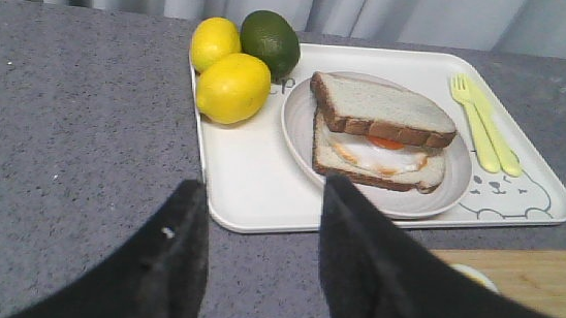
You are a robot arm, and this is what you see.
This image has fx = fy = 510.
Prompt: For my lab report, what is the width of the sandwich seen at (382,135) (mm)?
Response: 127 millimeters.

Prompt: What's the distance from my viewpoint to the sandwich seen at (382,135) (mm)?
Response: 473 millimeters.

